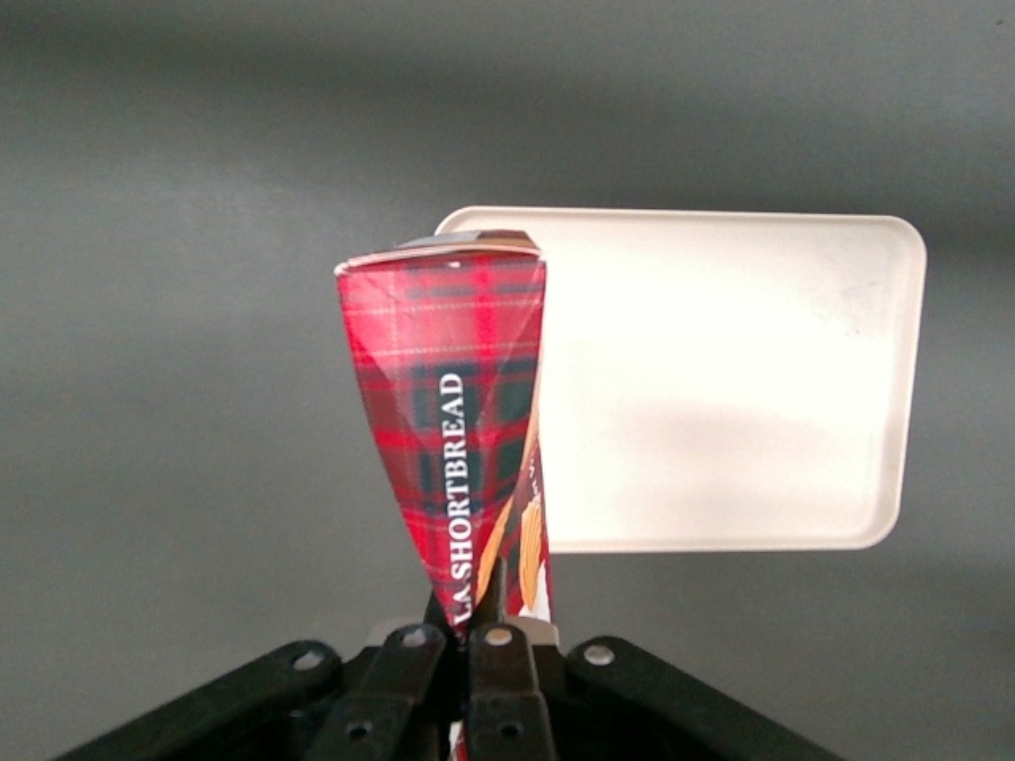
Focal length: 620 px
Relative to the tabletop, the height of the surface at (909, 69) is 0.0 cm.
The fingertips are 32.0 cm off the tabletop.
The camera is 47.4 cm above the tabletop.
